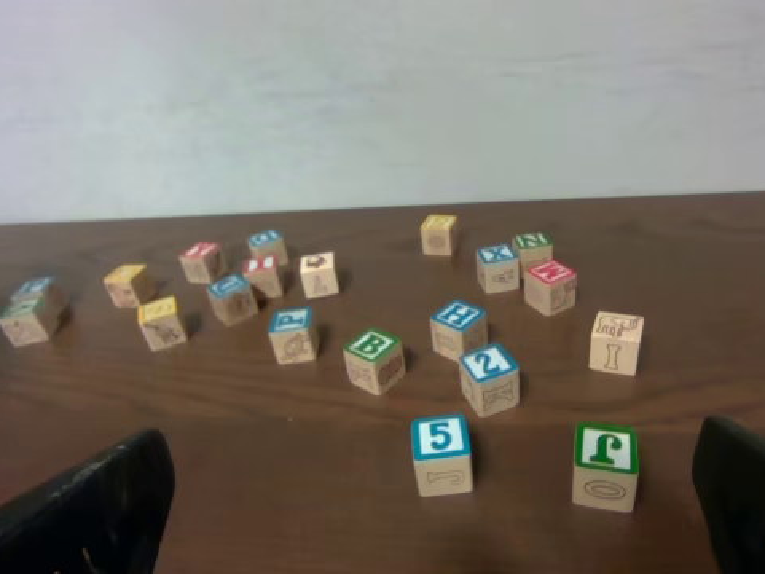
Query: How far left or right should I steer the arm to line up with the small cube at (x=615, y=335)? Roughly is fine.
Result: Right by 12 cm.
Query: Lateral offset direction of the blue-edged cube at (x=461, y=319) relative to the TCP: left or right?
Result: Right.
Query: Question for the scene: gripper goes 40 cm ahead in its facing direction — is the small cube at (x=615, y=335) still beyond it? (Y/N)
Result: N.
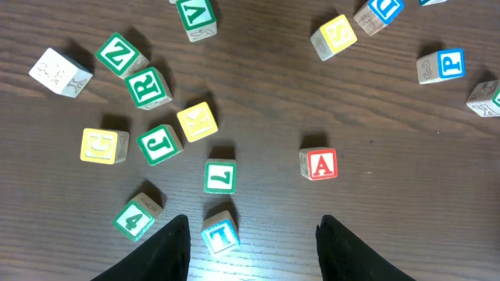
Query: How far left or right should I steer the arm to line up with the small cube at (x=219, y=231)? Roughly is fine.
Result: Left by 3 cm.
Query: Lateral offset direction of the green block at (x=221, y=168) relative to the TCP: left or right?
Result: Left.
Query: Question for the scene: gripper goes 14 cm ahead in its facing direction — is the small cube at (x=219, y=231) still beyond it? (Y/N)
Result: N.
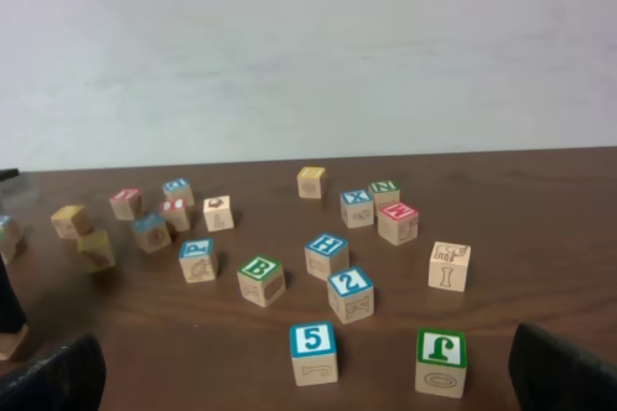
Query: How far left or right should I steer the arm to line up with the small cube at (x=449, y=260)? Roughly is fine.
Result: Right by 12 cm.
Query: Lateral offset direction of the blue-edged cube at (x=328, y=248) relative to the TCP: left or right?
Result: Right.
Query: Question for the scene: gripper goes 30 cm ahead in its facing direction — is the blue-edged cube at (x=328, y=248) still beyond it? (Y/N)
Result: N.
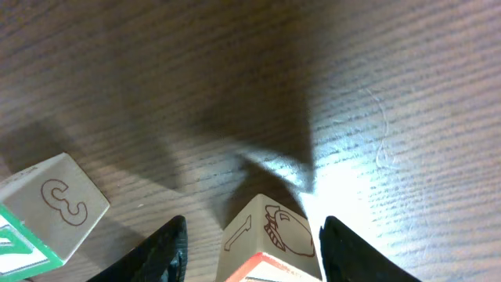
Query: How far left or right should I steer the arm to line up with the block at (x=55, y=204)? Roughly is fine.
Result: Left by 7 cm.
